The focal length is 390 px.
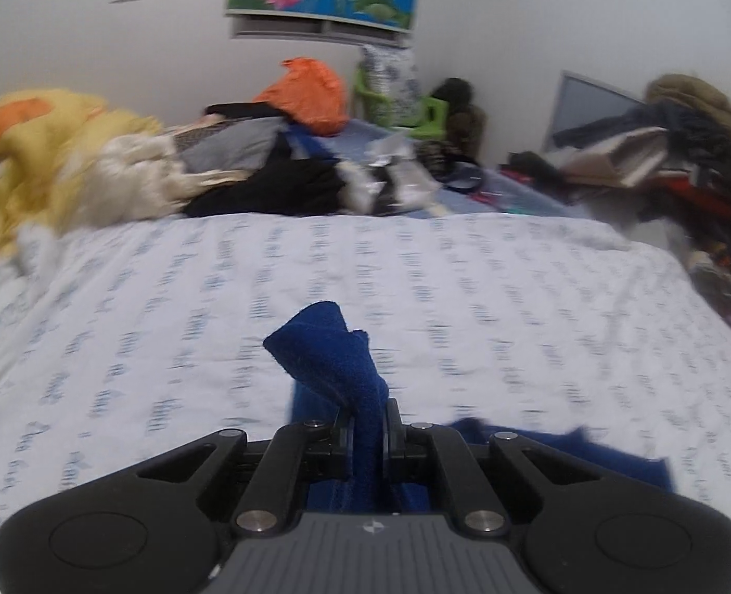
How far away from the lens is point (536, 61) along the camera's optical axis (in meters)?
1.980

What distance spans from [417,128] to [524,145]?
732 millimetres

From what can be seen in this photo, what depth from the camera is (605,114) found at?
65.95 inches

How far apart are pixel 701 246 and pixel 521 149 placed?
1401mm

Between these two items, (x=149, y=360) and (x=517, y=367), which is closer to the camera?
(x=149, y=360)

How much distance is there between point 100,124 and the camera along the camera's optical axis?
577 mm

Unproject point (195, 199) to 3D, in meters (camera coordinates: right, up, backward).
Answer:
(-0.294, 0.170, -0.614)

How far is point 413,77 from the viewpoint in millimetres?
2153

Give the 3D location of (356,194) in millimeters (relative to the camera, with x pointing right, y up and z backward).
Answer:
(-18, 195, -721)

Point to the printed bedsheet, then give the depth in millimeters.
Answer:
[480, 291], 491 millimeters

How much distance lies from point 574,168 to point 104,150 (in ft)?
5.712

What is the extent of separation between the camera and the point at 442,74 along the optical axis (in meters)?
2.448

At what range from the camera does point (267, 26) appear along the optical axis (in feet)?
5.474

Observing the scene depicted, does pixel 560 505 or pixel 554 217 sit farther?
pixel 554 217

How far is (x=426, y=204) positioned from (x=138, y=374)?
59.1cm

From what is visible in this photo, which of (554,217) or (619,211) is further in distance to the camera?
(619,211)

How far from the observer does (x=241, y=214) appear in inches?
23.71

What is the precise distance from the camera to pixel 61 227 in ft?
1.654
